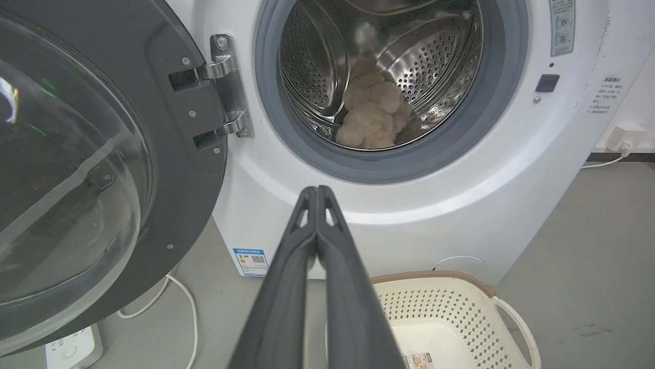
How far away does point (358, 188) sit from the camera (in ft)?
1.44

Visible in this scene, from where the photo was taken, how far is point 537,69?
30.4 cm

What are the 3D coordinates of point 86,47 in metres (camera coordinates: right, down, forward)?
(-0.214, -0.130, 0.216)

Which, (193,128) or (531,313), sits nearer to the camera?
(193,128)

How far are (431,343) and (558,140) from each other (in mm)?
442

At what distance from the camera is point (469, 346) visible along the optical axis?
1.604 feet

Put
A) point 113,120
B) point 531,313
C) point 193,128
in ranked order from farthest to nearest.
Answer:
point 531,313
point 193,128
point 113,120

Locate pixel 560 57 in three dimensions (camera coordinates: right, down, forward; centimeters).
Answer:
(28.9, -16.6, 29.2)

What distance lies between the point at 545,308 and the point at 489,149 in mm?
465

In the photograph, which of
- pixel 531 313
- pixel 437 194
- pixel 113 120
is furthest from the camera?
pixel 531 313

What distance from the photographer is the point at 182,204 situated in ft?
1.10

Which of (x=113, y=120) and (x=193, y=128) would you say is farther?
(x=193, y=128)

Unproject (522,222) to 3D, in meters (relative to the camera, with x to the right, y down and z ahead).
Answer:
(0.353, 0.054, 0.438)

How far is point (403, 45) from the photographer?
65.1cm

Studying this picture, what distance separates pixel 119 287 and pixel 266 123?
30.3cm

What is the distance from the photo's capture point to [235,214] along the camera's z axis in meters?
0.48

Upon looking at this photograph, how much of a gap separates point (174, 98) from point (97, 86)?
67mm

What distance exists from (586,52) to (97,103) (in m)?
0.54

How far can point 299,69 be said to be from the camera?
26.23 inches

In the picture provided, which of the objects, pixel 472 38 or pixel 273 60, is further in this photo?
pixel 472 38

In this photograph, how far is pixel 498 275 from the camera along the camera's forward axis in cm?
54.8

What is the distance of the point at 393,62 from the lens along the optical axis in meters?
0.68

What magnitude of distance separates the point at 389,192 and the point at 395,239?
104 mm
